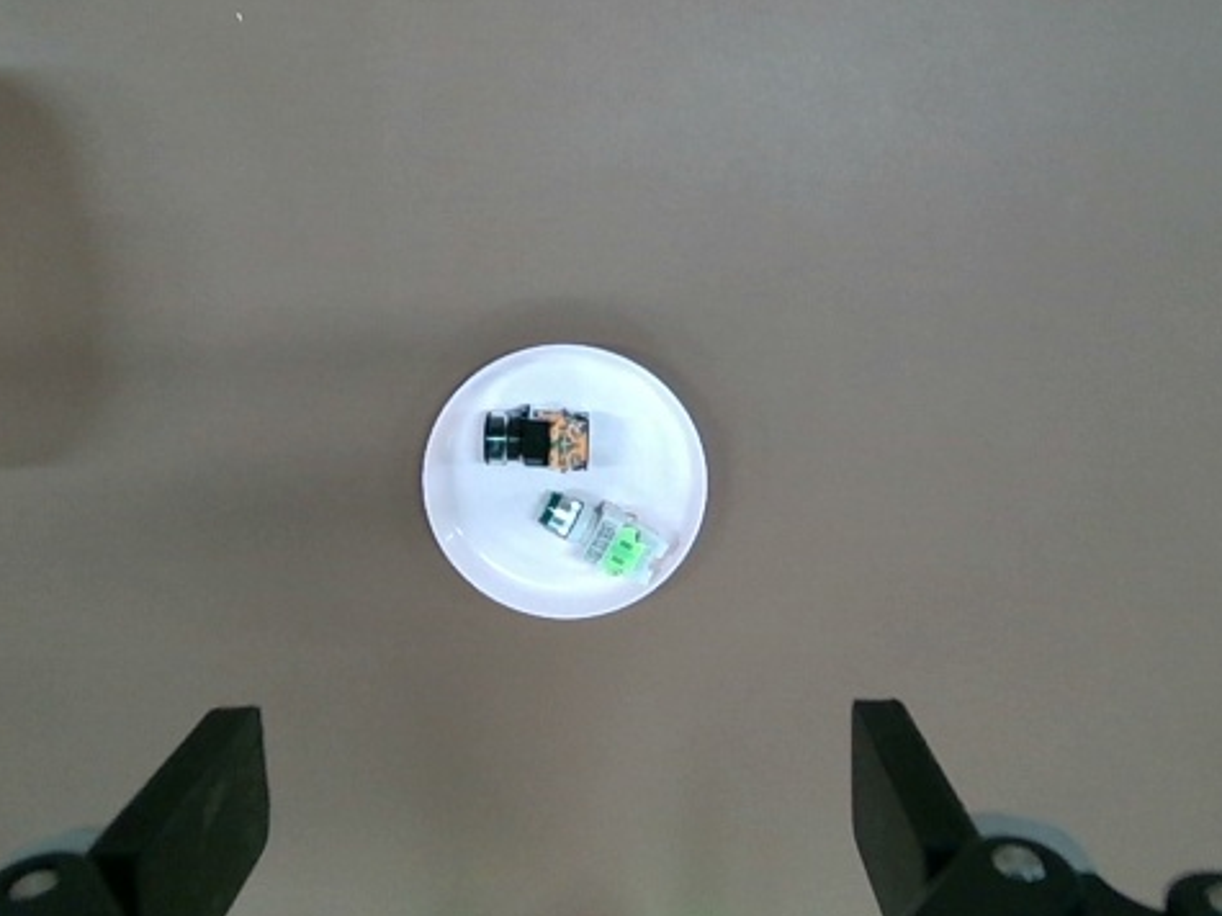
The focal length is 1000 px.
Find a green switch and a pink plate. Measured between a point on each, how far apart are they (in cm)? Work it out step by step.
Green switch: at (600, 539), depth ≈ 63.8 cm
Pink plate: at (477, 539), depth ≈ 65.9 cm
Difference across the image ≈ 8.2 cm
Depth difference = 65.9 − 63.8 = 2.1 cm
Distance = √(difference across the image² + depth difference²) = √(8.2² + 2.1²) = 8.5 cm
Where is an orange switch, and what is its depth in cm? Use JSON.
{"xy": [536, 436], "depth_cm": 62.4}
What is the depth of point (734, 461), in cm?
65.8
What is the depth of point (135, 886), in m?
0.112
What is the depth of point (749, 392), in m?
0.650
